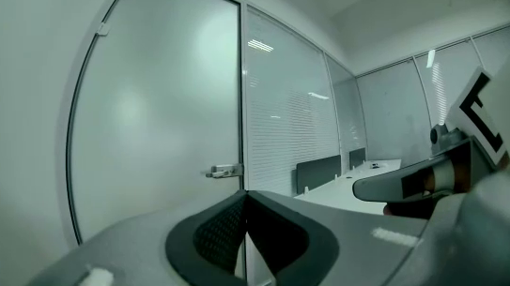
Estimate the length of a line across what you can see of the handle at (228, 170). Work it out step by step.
Actual size: about 18.4 cm
Edge pixels: (207, 173), (242, 169)
Apparent size = sqrt((242 - 207)^2 + (173 - 169)^2) = 35 px
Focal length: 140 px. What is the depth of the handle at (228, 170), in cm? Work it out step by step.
Distance = focal length * actual size / apparent size = 140 * 18.4 / 35 = 73.6 cm
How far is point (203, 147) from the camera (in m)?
0.66
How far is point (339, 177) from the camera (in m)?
1.22
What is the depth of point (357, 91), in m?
2.14
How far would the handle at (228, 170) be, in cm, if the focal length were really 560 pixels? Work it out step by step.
Distance = focal length * actual size / apparent size = 560 * 18.4 / 35 = 294.4 cm
